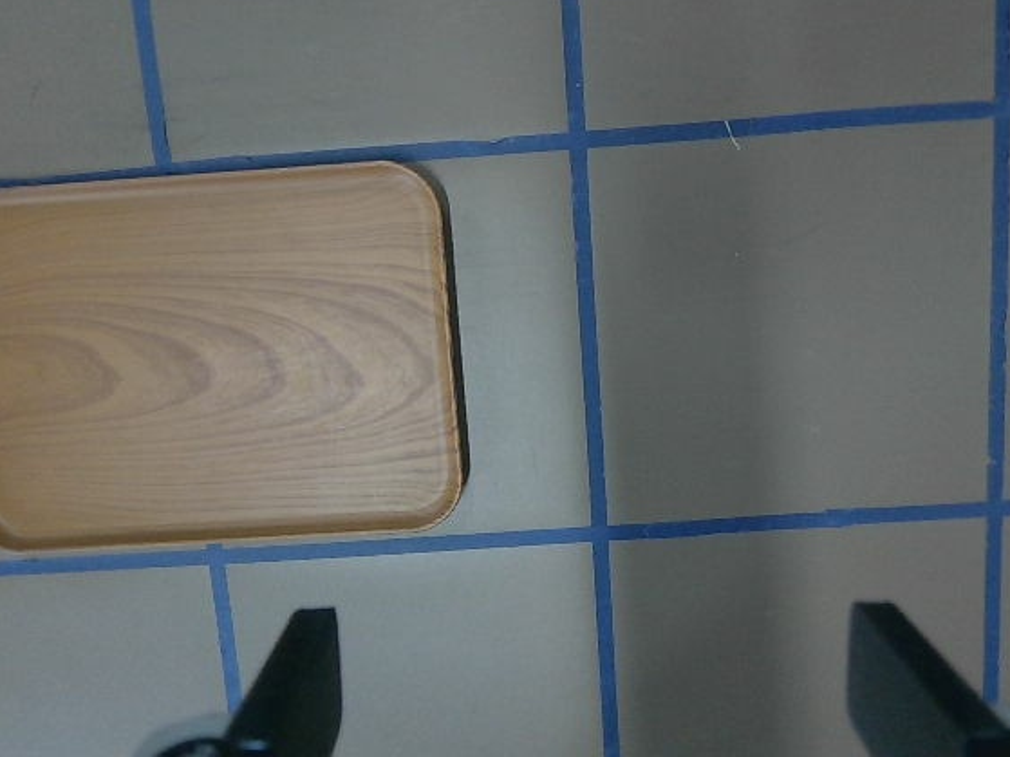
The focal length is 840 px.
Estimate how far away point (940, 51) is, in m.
0.465
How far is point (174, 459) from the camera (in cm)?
50.9
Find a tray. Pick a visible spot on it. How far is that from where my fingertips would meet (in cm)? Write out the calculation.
Where the fingertips would meet: at (588, 626), depth ≈ 16.0 cm
Tray: at (190, 358), depth ≈ 49.9 cm
Forward = object depth - fingertip depth = 49.9 - 16.0 = 33.9 cm
Right of the fingertips ≈ -21.2 cm
Down from the fingertips ≈ -3.6 cm
Total distance = √(forward² + right² + down²) = √(33.9² + (-21.2)² + (-3.6)²) = 40.1 cm
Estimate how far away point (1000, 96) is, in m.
0.468
